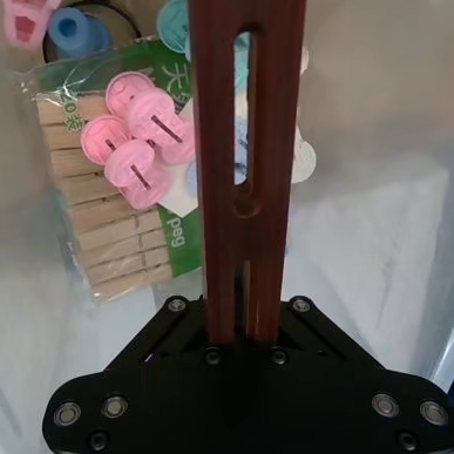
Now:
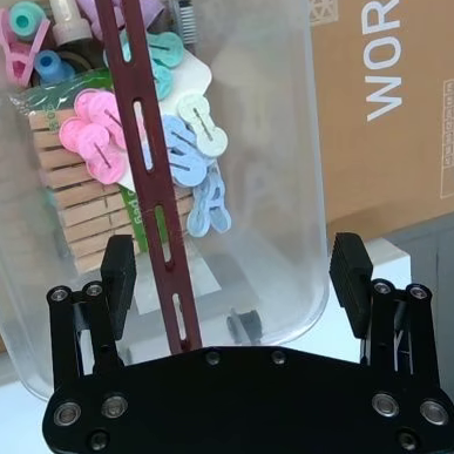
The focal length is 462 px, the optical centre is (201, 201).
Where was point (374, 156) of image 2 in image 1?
[431, 51]
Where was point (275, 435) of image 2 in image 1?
on the gripper
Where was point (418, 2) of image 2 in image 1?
out of view
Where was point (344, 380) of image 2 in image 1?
on the gripper
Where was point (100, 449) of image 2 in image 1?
on the gripper
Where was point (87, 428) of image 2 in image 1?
on the gripper
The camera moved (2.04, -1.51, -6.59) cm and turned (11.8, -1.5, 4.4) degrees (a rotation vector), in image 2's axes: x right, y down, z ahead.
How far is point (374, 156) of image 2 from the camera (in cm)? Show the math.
Same point in image 1: (431, 51)
Lens distortion: small
Without the rotation = (431, 51) rotated by (-11.8, 1.5, -4.4) degrees = (427, 133)
Parallax in x = 427 - 374 = 53 px
Pixels from centre = 427 - 201 = 226 px
Depth = (focal length * move right - pixels from centre * move ahead) / parallax = (462 * 2.04 - 226 * (-6.59)) / 53 = (942.48 - (-1489.34)) / 53 = 2431.82 / 53 = 45.9 cm
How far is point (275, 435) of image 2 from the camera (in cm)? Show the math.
Same point in image 1: it moves with the camera, so can't triangulate
Estimated depth: about 10.3 cm
